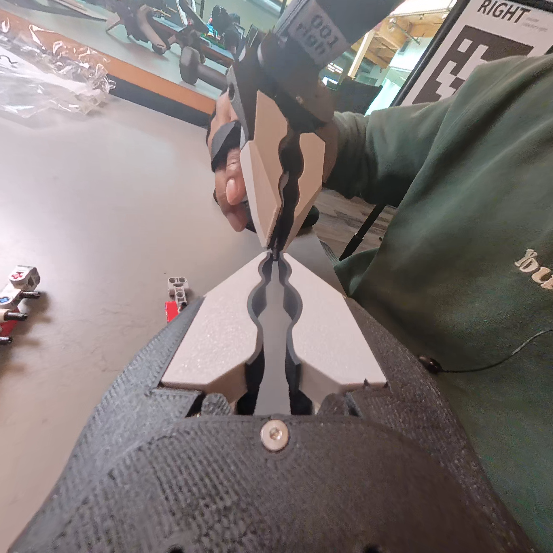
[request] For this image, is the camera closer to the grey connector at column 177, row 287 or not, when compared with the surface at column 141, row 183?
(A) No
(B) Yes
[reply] (B) Yes
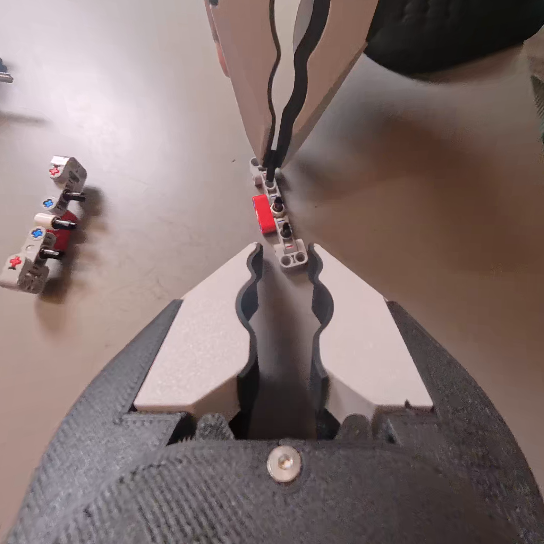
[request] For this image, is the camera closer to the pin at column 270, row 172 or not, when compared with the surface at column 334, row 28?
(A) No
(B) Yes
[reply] (A) No
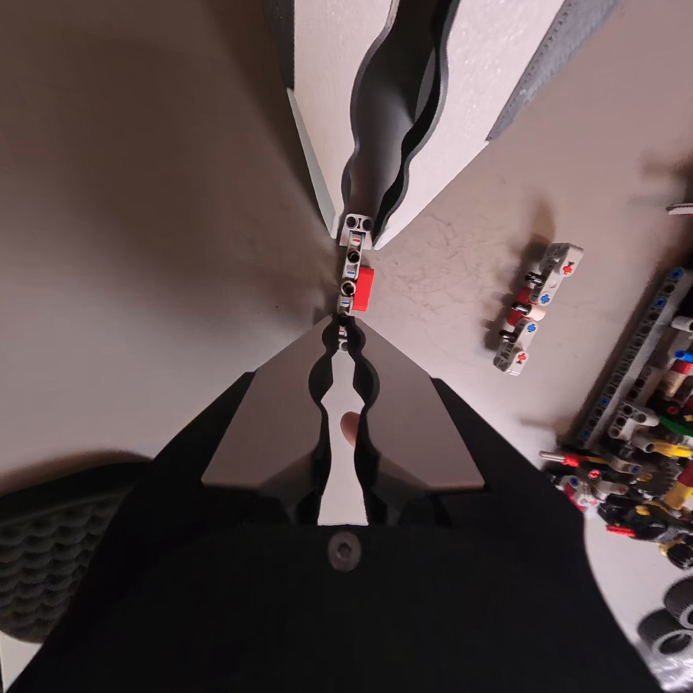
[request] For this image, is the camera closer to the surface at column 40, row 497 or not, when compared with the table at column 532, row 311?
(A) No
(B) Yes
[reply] (A) No
